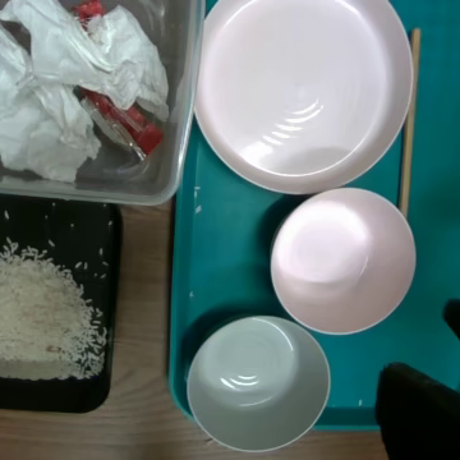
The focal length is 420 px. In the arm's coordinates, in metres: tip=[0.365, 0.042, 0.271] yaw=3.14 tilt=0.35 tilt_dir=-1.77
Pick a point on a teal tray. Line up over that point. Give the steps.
Teal tray: at (230, 215)
Spot straight below the gripper: (158, 235)
Gap right in the picture ≈ 0.064 m
Gap up in the picture ≈ 0.018 m
Picture right, in the arm's axes = (cos(yaw), sin(yaw)) = (cos(3.14), sin(3.14)) = (-1.000, 0.002)
Picture up, in the arm's axes = (-sin(yaw), cos(yaw)) = (-0.002, -1.000)
Move = gap right · picture right + gap up · picture up = 0.064 · (-1.000, 0.002) + 0.018 · (-0.002, -1.000) = (-0.064, -0.018) m
New position = tip + move = (0.365, 0.042) + (-0.064, -0.018) = (0.301, 0.024) m
Distance to move = √((-0.064)² + (-0.018)²) = 0.066 m
Lined up to begin with (within 0.02 m)? 0.066 ≥ 0.02, so no
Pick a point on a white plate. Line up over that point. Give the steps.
White plate: at (307, 76)
Spot straight below the gripper: (158, 235)
Gap right in the picture ≈ 0.126 m
Gap up in the picture ≈ 0.138 m
Picture right, in the arm's axes = (cos(yaw), sin(yaw)) = (cos(3.14), sin(3.14)) = (-1.000, 0.002)
Picture up, in the arm's axes = (-sin(yaw), cos(yaw)) = (-0.002, -1.000)
Move = gap right · picture right + gap up · picture up = 0.126 · (-1.000, 0.002) + 0.138 · (-0.002, -1.000) = (-0.126, -0.138) m
New position = tip + move = (0.365, 0.042) + (-0.126, -0.138) = (0.239, -0.096) m
Distance to move = √((-0.126)² + (-0.138)²) = 0.187 m
Lined up to begin with (within 0.02 m)? 0.187 ≥ 0.02, so no
